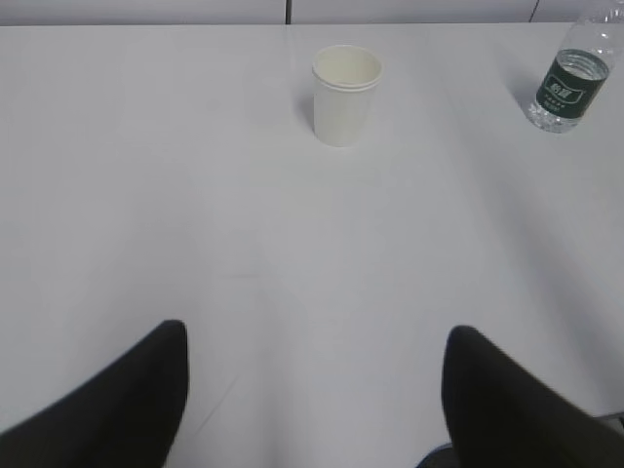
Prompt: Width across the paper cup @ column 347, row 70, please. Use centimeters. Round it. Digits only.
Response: 6

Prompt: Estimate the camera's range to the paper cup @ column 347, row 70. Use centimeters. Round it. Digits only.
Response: 51

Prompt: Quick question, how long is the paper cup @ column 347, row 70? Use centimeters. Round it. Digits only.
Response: 10

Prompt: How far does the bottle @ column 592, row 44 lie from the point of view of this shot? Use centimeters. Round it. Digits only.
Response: 49

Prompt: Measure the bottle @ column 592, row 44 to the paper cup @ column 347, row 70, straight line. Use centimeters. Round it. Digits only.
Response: 25

